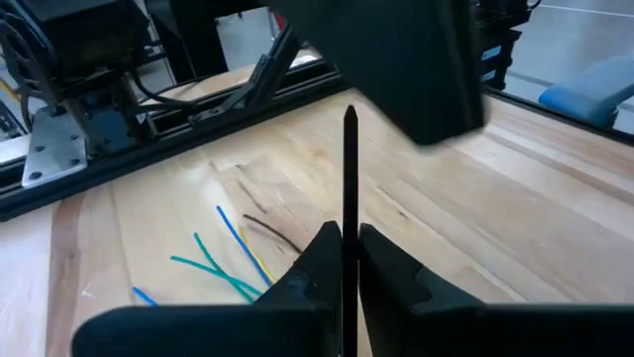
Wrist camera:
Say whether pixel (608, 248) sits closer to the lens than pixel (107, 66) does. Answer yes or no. yes
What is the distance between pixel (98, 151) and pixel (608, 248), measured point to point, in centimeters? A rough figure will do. 40 cm
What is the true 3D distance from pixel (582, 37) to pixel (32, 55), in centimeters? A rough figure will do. 209 cm
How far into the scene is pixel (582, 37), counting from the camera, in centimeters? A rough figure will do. 155 cm
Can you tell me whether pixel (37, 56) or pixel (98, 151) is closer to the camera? pixel (37, 56)
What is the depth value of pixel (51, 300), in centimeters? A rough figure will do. 21 cm
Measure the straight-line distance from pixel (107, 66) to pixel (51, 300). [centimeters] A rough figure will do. 18 cm
